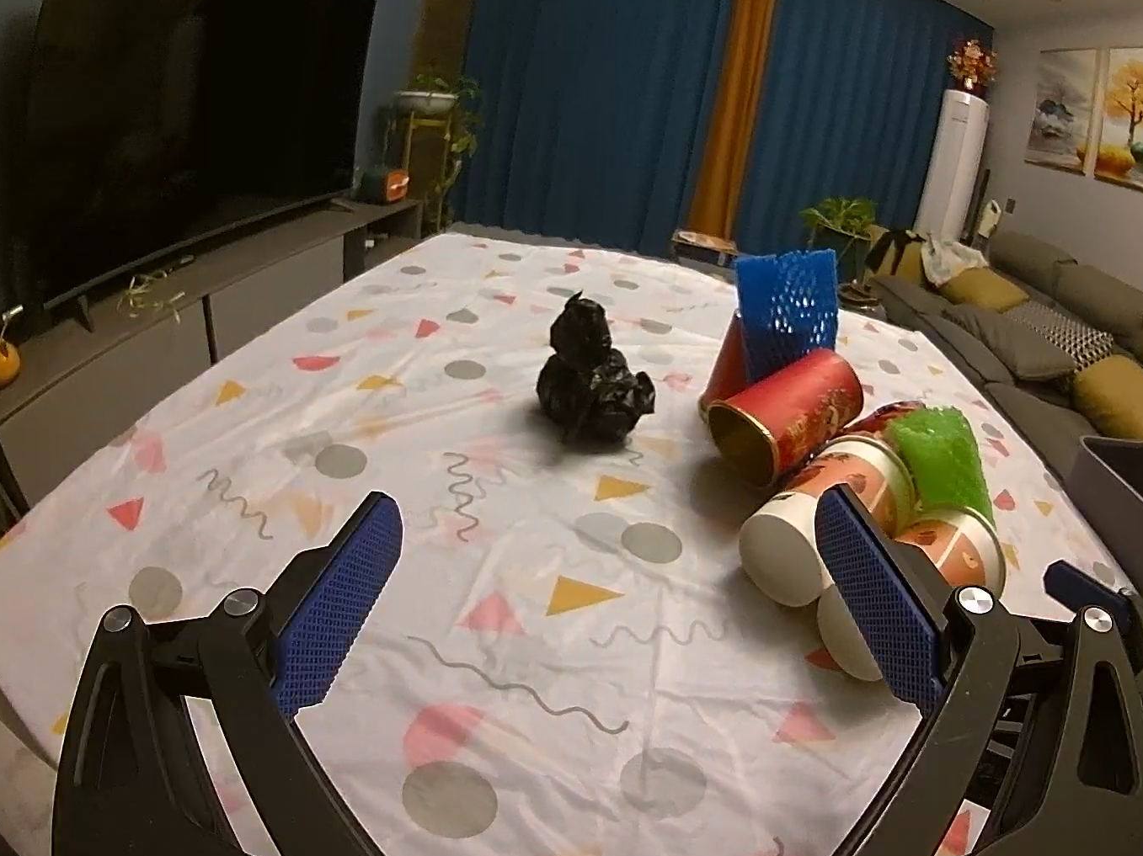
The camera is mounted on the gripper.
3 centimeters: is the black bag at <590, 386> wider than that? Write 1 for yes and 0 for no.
1

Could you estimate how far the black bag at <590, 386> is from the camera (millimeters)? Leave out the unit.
306

